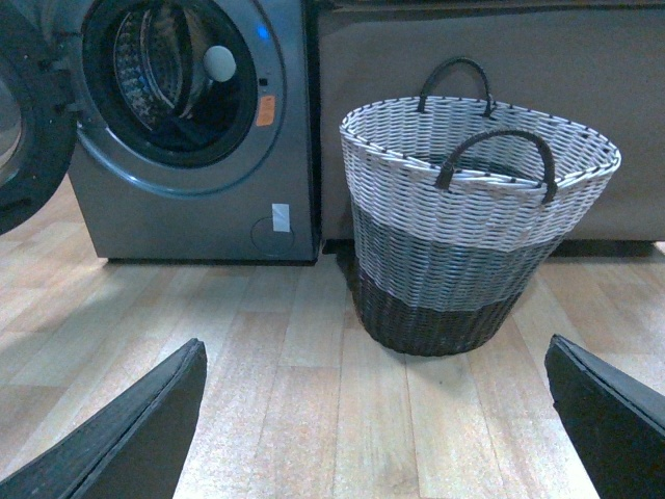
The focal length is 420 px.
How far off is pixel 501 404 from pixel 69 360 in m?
0.82

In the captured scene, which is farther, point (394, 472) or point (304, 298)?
point (304, 298)

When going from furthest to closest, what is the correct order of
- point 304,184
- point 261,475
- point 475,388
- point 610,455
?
point 304,184
point 475,388
point 261,475
point 610,455

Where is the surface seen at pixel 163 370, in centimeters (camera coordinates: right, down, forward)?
(-3.6, 2.5, 8.8)

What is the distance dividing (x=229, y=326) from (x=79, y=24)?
0.65 m

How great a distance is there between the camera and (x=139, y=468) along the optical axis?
0.250ft

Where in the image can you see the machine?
(187,209)

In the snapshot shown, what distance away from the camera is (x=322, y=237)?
3.421 ft

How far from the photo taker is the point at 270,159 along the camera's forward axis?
88.4 cm

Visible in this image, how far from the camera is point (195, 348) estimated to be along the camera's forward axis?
0.10m

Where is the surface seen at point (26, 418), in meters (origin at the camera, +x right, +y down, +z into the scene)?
(-0.516, 0.276, 0.690)

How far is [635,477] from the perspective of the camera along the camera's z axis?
76mm

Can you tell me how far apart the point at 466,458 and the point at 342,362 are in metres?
0.28

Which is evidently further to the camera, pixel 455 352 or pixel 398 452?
pixel 455 352

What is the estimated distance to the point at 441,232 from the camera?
609 millimetres

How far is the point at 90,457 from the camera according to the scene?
6.6cm

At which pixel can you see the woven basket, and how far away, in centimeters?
[467,239], 60.7 centimeters

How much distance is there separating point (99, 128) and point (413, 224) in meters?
0.72

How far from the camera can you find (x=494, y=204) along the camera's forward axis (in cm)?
56.0
